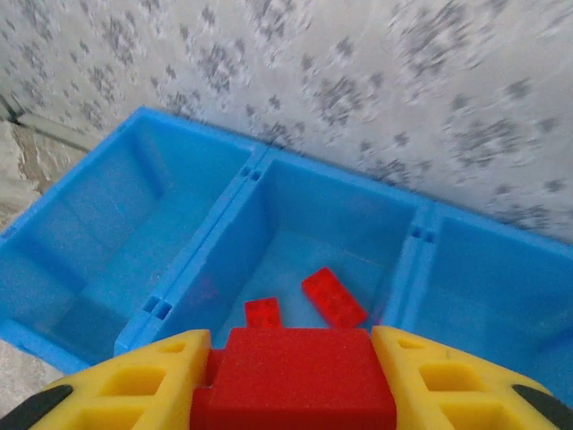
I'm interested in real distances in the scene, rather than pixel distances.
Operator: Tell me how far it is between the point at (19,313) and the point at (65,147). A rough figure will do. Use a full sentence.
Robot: The direct distance between the point at (19,313) and the point at (65,147) works out to 28 cm.
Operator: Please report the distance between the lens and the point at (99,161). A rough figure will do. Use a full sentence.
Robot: The camera is separated from the point at (99,161) by 33 cm.
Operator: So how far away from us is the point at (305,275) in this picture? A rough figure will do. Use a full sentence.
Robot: The distance from the camera to the point at (305,275) is 37 cm.
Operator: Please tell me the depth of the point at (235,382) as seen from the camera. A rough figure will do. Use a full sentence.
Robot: The point at (235,382) has a depth from the camera of 7 cm.
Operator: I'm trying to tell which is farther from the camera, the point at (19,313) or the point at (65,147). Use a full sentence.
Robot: Out of the point at (19,313) and the point at (65,147), the one further from the camera is the point at (65,147).
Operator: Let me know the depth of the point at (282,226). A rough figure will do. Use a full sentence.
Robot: The point at (282,226) sits 40 cm from the camera.
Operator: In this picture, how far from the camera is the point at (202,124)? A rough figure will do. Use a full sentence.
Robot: The distance from the camera to the point at (202,124) is 38 cm.
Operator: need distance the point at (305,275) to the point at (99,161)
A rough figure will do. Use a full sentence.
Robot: The direct distance between the point at (305,275) and the point at (99,161) works out to 23 cm.
